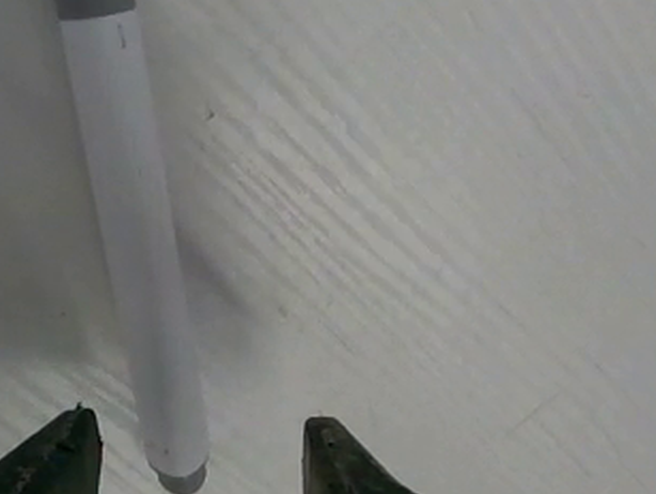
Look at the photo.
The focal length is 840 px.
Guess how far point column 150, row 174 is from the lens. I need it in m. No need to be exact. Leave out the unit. 0.15
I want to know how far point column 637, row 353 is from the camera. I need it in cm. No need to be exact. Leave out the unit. 20
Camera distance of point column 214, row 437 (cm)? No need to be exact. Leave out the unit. 17
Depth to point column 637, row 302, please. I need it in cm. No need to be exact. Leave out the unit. 19
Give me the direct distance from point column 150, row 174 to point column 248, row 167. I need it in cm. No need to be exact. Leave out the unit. 2
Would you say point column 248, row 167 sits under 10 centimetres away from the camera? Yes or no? No.
